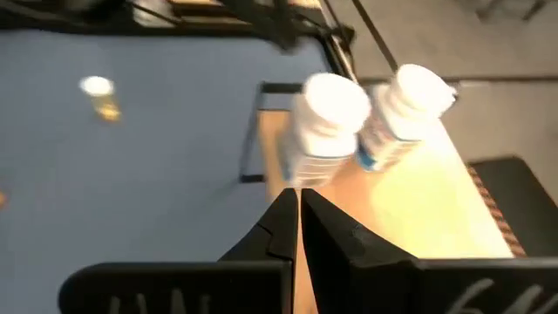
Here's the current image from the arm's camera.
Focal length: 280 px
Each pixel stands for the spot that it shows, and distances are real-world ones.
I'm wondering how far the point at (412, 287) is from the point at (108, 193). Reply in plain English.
Straight-line distance, the point at (108, 193) to the point at (412, 287): 375 mm.

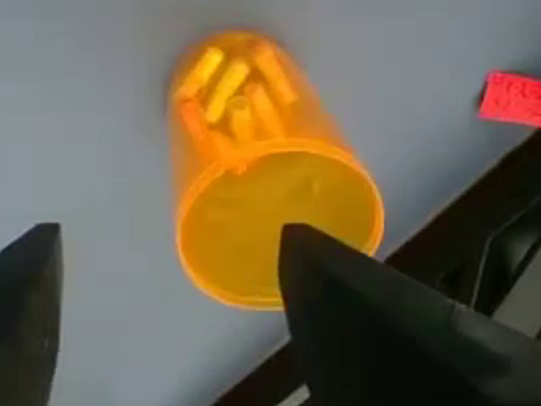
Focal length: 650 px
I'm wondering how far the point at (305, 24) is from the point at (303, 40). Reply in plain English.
Straight-line distance, the point at (303, 40) to the point at (305, 24): 5 mm.

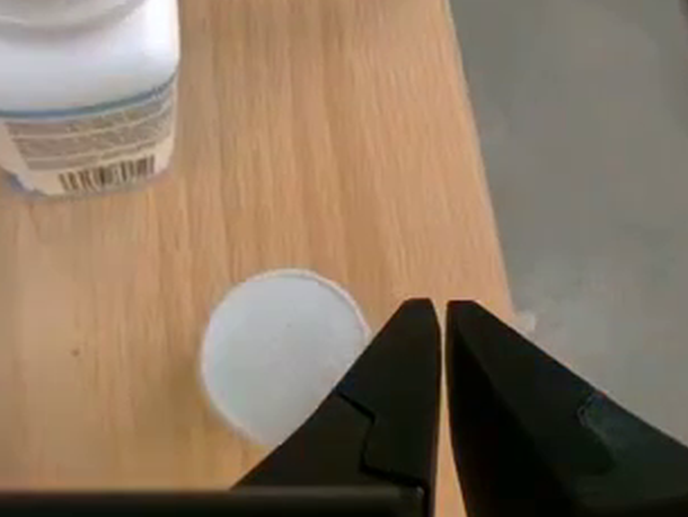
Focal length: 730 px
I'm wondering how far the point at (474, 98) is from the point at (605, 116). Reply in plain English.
Straight-line distance, the point at (605, 116) to the point at (474, 98): 266 mm.

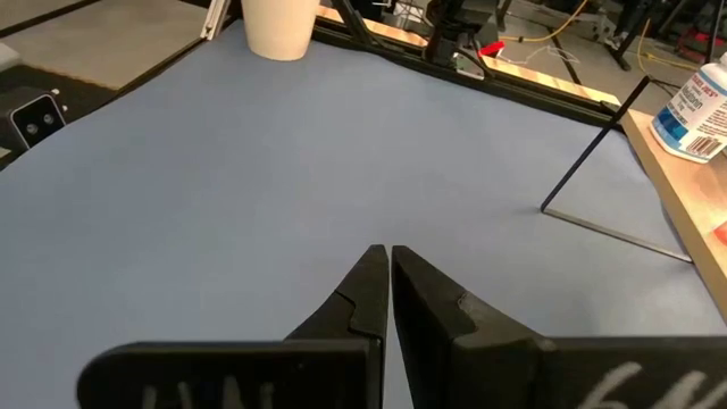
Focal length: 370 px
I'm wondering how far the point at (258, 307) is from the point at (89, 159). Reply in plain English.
Straight-line distance, the point at (89, 159) to the point at (258, 307): 231 mm.

